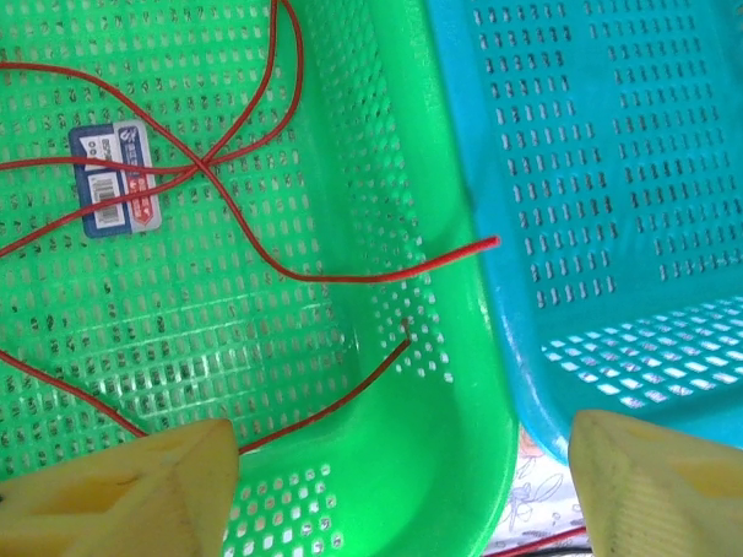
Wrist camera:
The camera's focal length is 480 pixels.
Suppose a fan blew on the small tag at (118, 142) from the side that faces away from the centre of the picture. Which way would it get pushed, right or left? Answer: Right.
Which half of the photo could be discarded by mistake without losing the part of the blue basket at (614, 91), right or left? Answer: Left.
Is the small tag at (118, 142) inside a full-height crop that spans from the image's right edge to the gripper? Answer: No.
